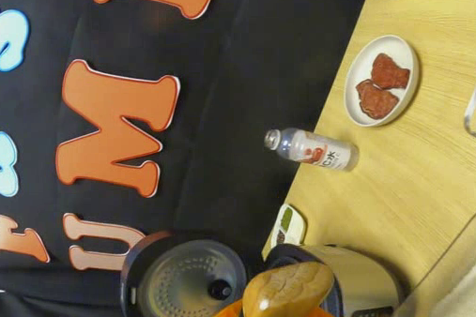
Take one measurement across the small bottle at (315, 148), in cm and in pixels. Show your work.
True size ≈ 20.0 cm
Endpoints: (265, 137), (357, 158)
Size in pixels = √((357 − 265)² + (158 − 137)²) = 94 px
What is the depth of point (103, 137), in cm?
70.4
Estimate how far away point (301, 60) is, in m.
0.730
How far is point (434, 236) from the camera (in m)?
0.394
